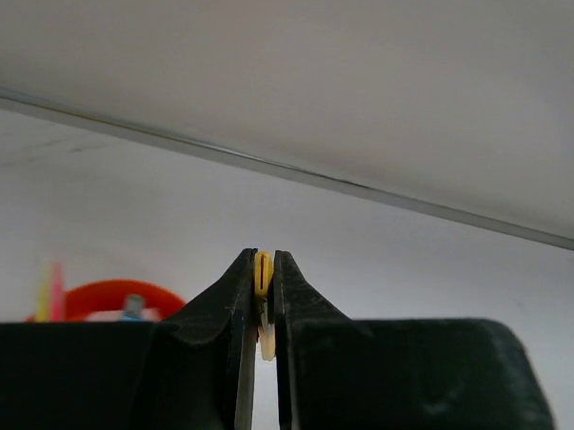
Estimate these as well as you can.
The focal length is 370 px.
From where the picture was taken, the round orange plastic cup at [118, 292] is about 289 millimetres away.
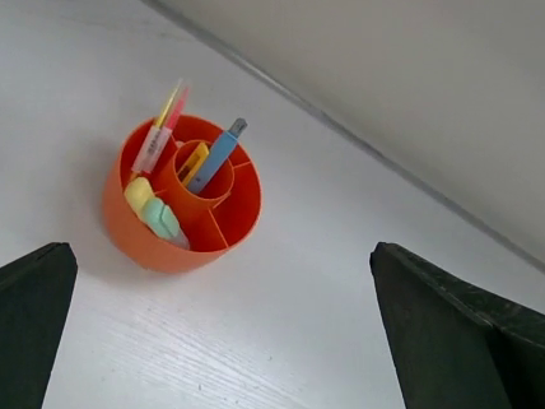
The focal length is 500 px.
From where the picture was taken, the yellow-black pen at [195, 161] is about 478 millimetres away.
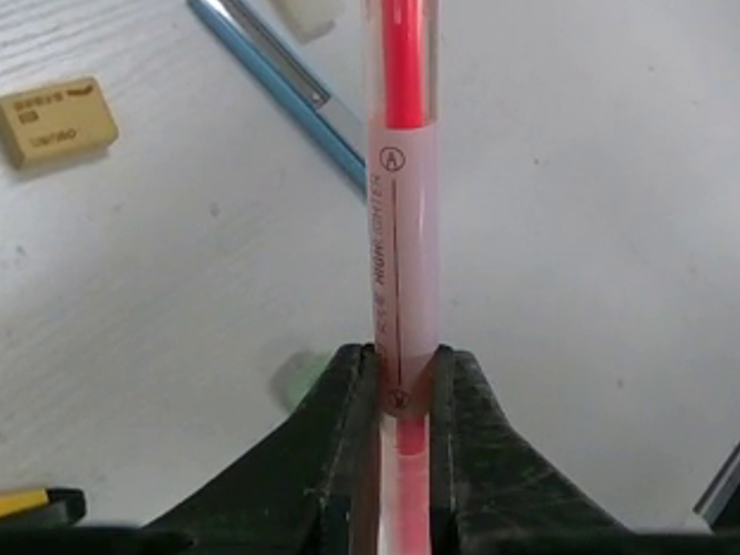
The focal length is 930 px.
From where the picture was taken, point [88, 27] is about 331 millimetres away.
